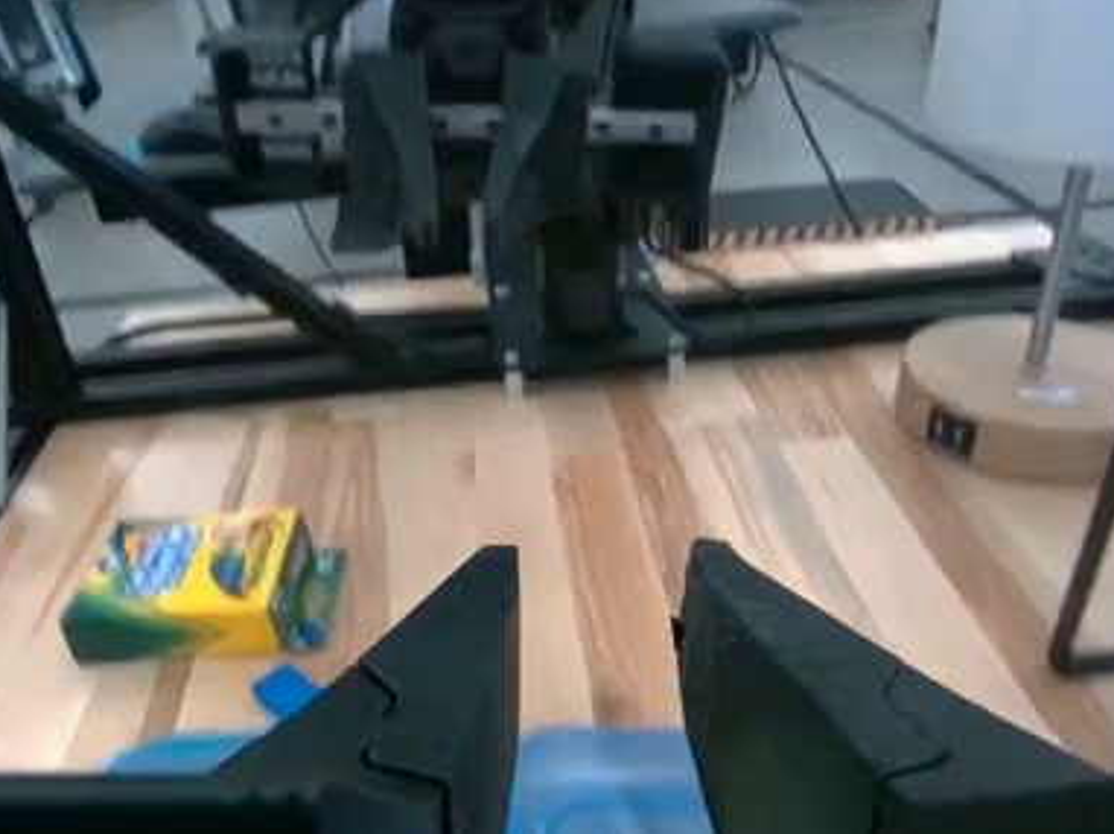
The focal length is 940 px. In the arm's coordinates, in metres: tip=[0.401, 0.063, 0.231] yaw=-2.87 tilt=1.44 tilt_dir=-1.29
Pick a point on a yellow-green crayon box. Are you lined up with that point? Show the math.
Yellow-green crayon box: pixel (217, 584)
Spot straight below the gripper: below the picture
Error right in the picture ≈ -0.164 m
Error up in the picture ≈ 0.262 m
Picture right, in the arm's axes = (cos(yaw), sin(yaw)) = (cos(-2.87), sin(-2.87)) = (-0.963, -0.268)
Picture up, in the arm's axes = (-sin(yaw), cos(yaw)) = (0.268, -0.963)
Move = error right × picture right + error up × picture up = -0.164 × (-0.963, -0.268) + 0.262 × (0.268, -0.963) = (0.228, -0.208) m
New position = tip + move = (0.401, 0.063) + (0.228, -0.208) = (0.629, -0.145) m
Distance to move = √(0.228² + (-0.208)²) = 0.309 m
Lined up (within 0.02 m)? 0.309 ≥ 0.02, so no
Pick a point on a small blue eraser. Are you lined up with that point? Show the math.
Small blue eraser: pixel (281, 686)
Spot straight below the gripper: below the picture
Error right in the picture ≈ -0.133 m
Error up in the picture ≈ 0.226 m
Picture right, in the arm's axes = (cos(yaw), sin(yaw)) = (cos(-2.87), sin(-2.87)) = (-0.963, -0.268)
Picture up, in the arm's axes = (-sin(yaw), cos(yaw)) = (0.268, -0.963)
Move = error right × picture right + error up × picture up = -0.133 × (-0.963, -0.268) + 0.226 × (0.268, -0.963) = (0.189, -0.182) m
New position = tip + move = (0.401, 0.063) + (0.189, -0.182) = (0.590, -0.119) m
Distance to move = √(0.189² + (-0.182)²) = 0.262 m
Lined up (within 0.02 m)? 0.262 ≥ 0.02, so no
